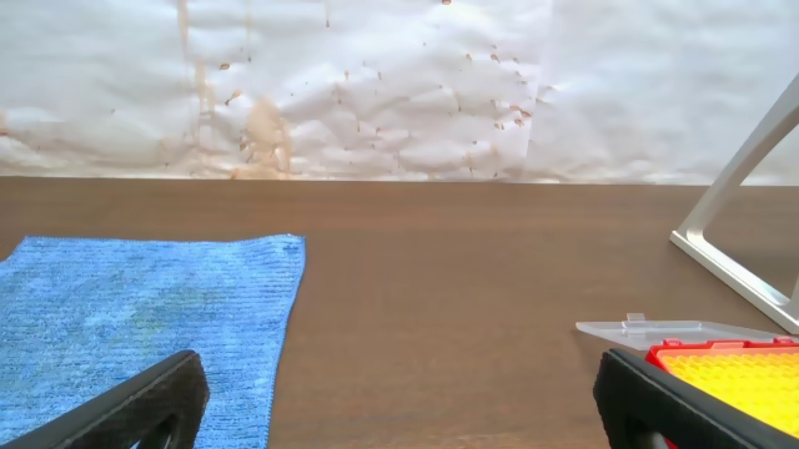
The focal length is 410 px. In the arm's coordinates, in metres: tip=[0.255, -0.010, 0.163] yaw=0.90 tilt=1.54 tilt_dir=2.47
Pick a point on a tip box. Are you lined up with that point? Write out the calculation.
Tip box: at (737, 373)
Going straight down, the gripper lands: below the image
Error right in the image ≈ 0.219 m
Error up in the image ≈ 0.124 m
Image right, in the arm's axes = (cos(yaw), sin(yaw)) = (cos(0.90), sin(0.90)) = (0.622, 0.783)
Image up, in the arm's axes = (-sin(yaw), cos(yaw)) = (-0.783, 0.622)
Move = error right * image right + error up * image up = 0.219 * (0.622, 0.783) + 0.124 * (-0.783, 0.622) = (0.039, 0.249) m
New position = tip + move = (0.255, -0.010) + (0.039, 0.249) = (0.294, 0.239) m
Distance to move = sqrt(0.039^2 + 0.249^2) = 0.252 m
Lined up (within 0.02 m)? 0.252 >= 0.02, so no
